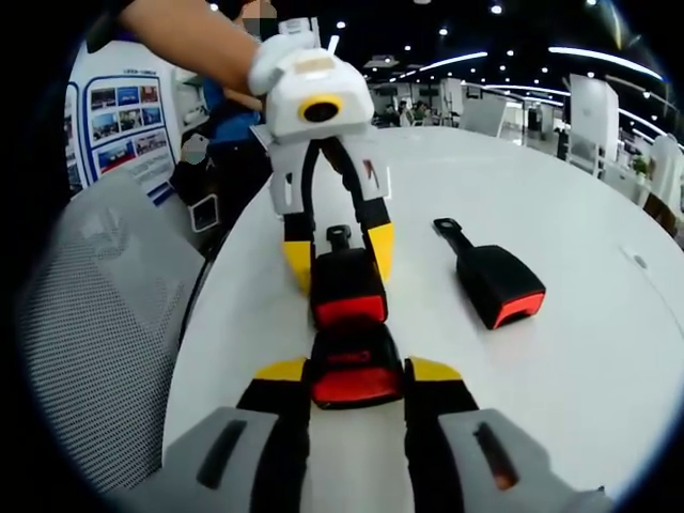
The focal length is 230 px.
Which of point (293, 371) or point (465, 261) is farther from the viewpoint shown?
point (465, 261)

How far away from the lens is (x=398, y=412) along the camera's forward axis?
0.105 meters

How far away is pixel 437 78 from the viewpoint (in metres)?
4.425

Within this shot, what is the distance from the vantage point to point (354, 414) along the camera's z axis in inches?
4.24

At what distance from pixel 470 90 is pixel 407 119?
2270 millimetres

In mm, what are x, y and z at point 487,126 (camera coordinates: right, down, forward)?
(865, -853, 1044)

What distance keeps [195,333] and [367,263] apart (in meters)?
0.172

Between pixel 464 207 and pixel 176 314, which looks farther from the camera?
pixel 464 207

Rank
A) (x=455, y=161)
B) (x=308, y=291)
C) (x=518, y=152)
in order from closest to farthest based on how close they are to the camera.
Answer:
1. (x=308, y=291)
2. (x=455, y=161)
3. (x=518, y=152)

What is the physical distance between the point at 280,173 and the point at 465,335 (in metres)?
0.187

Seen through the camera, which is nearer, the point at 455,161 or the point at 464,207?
the point at 464,207

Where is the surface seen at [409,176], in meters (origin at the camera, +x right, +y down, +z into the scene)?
(0.115, -0.165, 0.409)

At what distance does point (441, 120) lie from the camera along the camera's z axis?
15.281 feet

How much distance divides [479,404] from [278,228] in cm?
30.7

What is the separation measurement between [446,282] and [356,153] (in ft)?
0.430

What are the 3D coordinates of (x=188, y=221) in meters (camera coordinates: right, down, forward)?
(-1.374, -0.335, 1.524)

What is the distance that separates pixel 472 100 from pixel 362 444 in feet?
6.202

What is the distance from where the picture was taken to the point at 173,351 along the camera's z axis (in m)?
0.163

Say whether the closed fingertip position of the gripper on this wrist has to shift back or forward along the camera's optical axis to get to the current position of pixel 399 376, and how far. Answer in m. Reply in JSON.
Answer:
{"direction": "back", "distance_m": 0.022}

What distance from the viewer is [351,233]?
26.0cm

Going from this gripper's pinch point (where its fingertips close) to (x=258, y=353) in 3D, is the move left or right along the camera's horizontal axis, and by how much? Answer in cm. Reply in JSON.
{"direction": "left", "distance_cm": 7.4}

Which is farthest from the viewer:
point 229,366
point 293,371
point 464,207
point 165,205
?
point 165,205

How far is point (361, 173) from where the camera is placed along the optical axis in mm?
173

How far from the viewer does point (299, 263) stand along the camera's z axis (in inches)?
6.97

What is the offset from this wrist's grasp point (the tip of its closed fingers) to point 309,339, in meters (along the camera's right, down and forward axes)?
(-0.034, -0.005, 0.030)

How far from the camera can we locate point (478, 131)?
1.134 m

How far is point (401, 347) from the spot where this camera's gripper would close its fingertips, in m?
0.033
